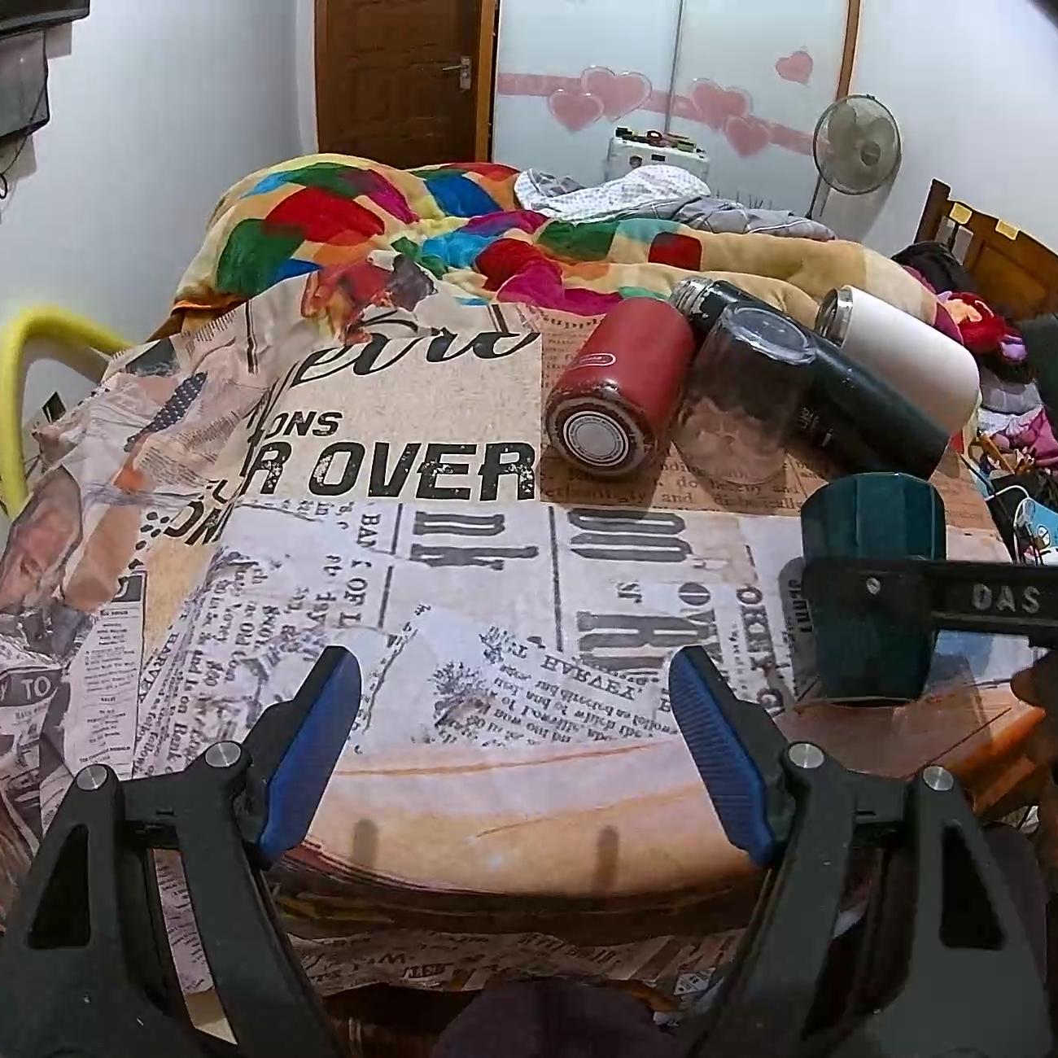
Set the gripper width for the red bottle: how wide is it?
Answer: 5.4 cm
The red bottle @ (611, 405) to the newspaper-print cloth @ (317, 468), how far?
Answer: 16.0 cm
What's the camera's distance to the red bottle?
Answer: 21.4 cm
